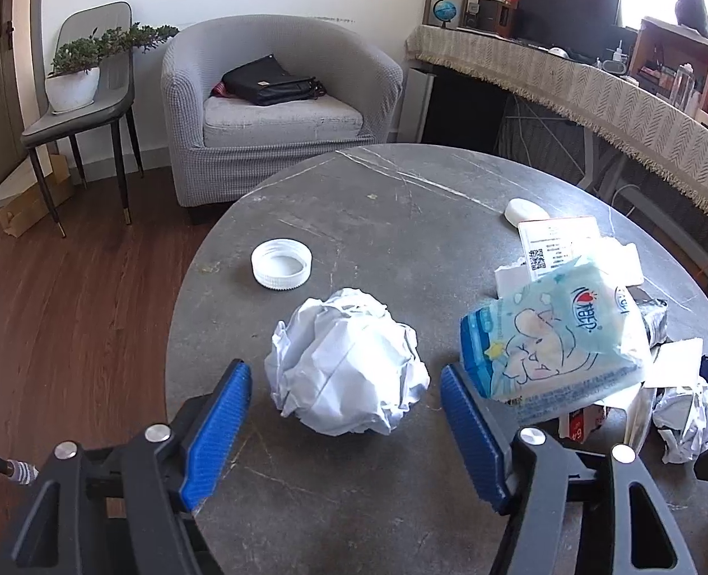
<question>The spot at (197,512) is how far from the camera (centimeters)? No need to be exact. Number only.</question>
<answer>9</answer>
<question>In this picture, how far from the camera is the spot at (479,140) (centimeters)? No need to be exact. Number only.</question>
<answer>152</answer>
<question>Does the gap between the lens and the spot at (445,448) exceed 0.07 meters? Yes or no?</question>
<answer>yes</answer>
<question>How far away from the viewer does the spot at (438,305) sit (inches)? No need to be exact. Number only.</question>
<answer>7</answer>
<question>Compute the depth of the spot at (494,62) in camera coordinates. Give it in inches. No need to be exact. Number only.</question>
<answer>38</answer>
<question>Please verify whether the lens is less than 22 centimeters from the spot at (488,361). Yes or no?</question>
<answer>yes</answer>
